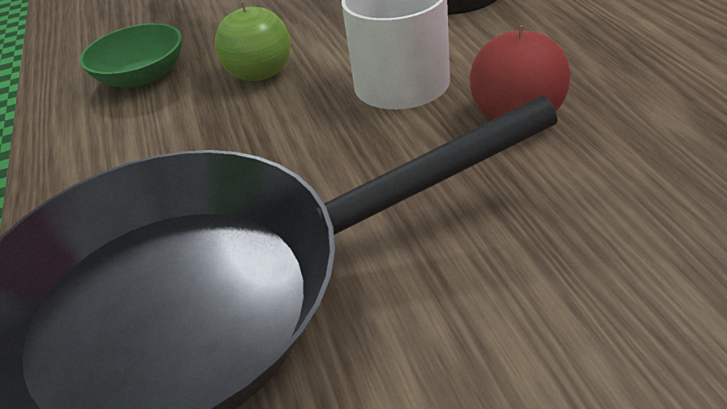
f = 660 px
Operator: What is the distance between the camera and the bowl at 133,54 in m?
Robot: About 0.716m
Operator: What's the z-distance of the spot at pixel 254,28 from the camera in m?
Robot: About 0.611m
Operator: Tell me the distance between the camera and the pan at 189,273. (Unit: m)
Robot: About 0.462m
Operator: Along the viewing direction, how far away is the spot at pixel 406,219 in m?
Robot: About 0.483m
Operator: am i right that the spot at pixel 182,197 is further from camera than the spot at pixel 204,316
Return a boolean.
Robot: True
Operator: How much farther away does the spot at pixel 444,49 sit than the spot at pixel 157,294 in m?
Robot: About 0.126m
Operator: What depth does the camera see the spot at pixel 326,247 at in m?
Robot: About 0.413m
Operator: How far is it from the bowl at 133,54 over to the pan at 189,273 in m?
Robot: About 0.353m
